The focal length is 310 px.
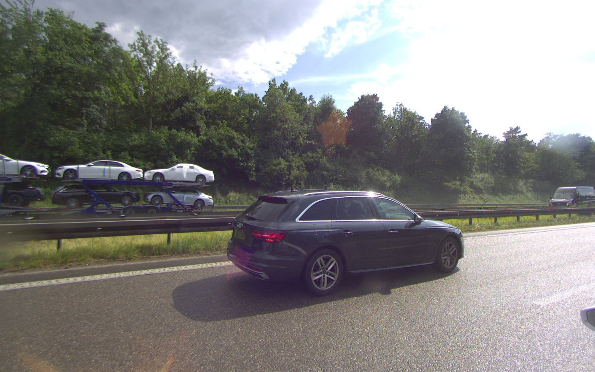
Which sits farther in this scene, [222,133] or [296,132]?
[296,132]

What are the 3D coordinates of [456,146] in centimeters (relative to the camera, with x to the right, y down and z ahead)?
(2547, -647, 4970)

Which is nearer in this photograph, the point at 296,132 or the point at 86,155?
the point at 86,155

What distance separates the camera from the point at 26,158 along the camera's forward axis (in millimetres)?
18369

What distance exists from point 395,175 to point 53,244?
4585 cm

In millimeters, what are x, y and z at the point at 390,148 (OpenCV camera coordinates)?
(16779, -7195, 56629)

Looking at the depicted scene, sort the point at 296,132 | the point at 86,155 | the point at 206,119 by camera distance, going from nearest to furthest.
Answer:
the point at 86,155 < the point at 206,119 < the point at 296,132

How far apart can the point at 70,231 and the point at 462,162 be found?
52.6m

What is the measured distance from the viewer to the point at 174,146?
1280 inches

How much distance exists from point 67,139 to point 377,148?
131 ft

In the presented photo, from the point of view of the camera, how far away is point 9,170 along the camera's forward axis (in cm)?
1787

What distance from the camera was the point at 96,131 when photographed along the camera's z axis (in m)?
30.6

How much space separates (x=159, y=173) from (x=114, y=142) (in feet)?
41.0

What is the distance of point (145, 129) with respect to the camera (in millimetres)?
34733

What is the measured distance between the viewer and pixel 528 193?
6448cm

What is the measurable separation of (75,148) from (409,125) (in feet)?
166

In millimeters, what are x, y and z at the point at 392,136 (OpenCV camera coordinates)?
(18442, -9776, 60455)

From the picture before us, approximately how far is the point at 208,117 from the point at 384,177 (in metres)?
26.4

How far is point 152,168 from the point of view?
2167 cm

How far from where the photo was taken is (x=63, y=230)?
5776 mm

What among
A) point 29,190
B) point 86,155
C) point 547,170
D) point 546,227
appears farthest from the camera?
point 547,170

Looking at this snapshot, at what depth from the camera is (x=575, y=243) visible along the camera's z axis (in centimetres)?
881

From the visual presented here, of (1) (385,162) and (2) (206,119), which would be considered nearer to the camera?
(2) (206,119)
